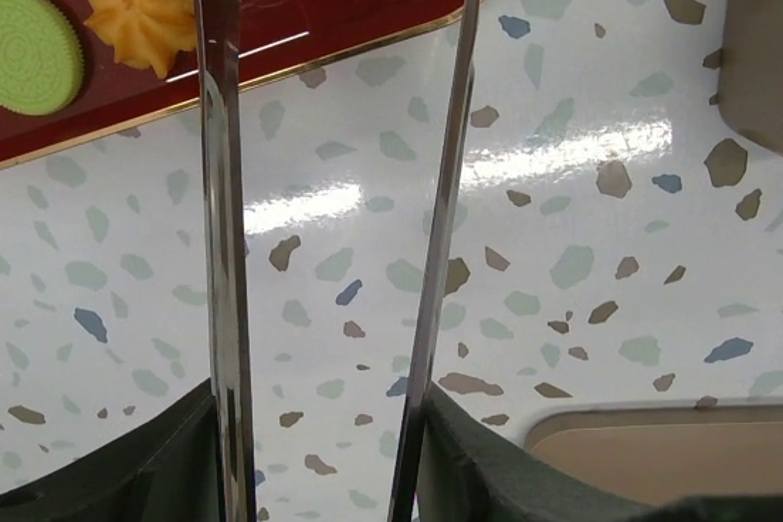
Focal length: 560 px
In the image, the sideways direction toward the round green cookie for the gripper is left.
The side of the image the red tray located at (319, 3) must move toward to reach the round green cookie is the left.
